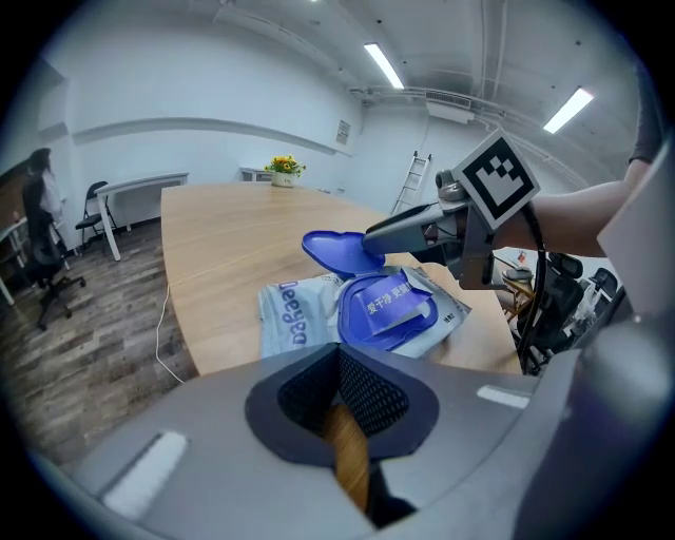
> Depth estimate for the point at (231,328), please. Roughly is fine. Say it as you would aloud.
eleven centimetres
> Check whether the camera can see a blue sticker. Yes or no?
yes
